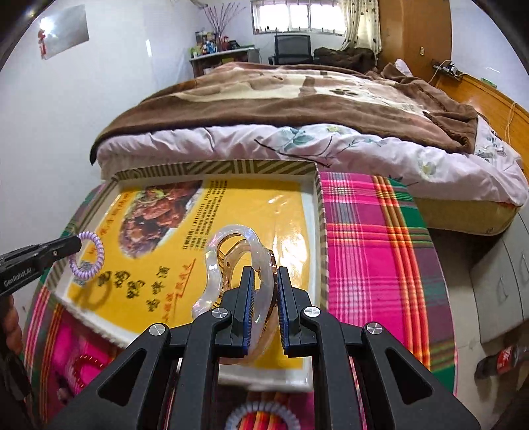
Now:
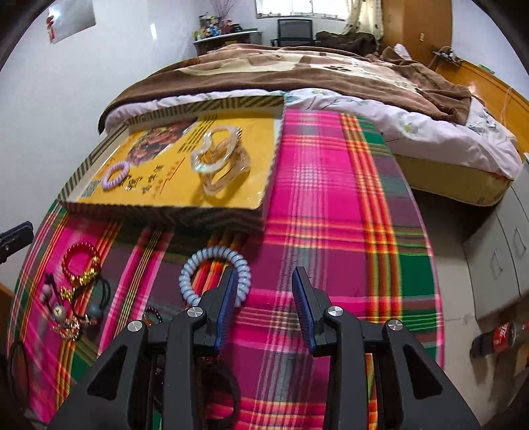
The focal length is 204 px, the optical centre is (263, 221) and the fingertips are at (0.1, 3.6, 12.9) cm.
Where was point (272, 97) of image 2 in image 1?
[299, 162]
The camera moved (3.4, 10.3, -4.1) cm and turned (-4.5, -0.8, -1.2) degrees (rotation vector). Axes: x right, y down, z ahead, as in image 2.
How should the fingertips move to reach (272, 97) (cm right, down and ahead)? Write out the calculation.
Same point in image 1: (299, 162)
Lens distortion: too large to triangulate
Depth ≈ 27.0 cm
Right of the camera ≈ 1.4 cm
Down from the camera ≈ -19.0 cm
Offset = (right, down, depth) − fingertips = (1.4, -19.0, 27.0) − (0.1, 3.6, 12.9) = (1.3, -22.6, 14.1) cm
Between the fingers? no
